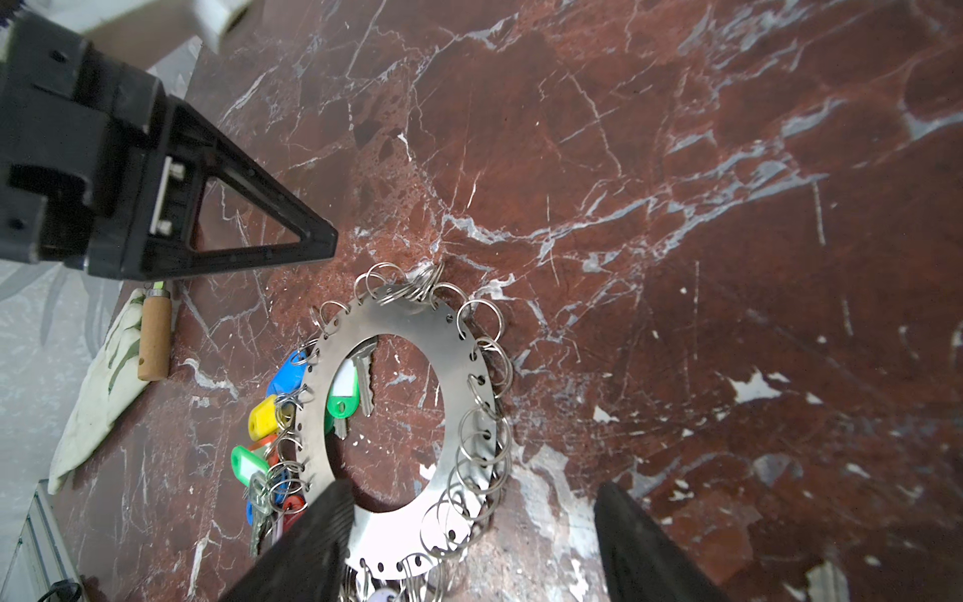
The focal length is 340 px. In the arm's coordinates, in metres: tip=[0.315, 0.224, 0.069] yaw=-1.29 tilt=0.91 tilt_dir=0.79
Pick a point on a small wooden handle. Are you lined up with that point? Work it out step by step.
Small wooden handle: at (155, 324)
Where the gripper would land, going straight down: (540, 467)
Offset right in the picture ≈ -0.394 m
Offset up in the picture ≈ 0.104 m
Picture right, in the arm's axes = (cos(yaw), sin(yaw)) = (cos(-1.29), sin(-1.29)) = (0.277, -0.961)
Picture up, in the arm's axes = (-sin(yaw), cos(yaw)) = (0.961, 0.277)
Move = offset right × picture right + offset up × picture up = -0.394 × (0.277, -0.961) + 0.104 × (0.961, 0.277) = (-0.009, 0.407) m
Goal = tip + move = (0.315, 0.224) + (-0.009, 0.407) = (0.306, 0.631) m
Distance to move = √((-0.009)² + 0.407²) = 0.407 m
Lined up (within 0.02 m)? 0.407 ≥ 0.02, so no
